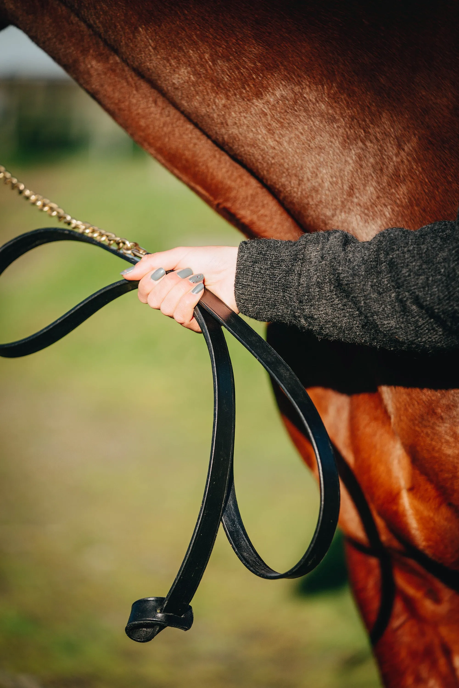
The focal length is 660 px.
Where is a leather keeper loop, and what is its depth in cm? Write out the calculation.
Location: (154, 619)
Edges: (127, 622), (192, 615)
Size in the image = sqrt((192 - 127)**2 + (622 - 615)**2) = 65 px
Actual size ~ 6.8 cm
Distance = focal length * actual size / size in the image = 660 * 6.8 / 65 = 69.0 cm
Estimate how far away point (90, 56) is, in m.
0.817
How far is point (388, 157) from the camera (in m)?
0.734
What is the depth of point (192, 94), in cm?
77.0
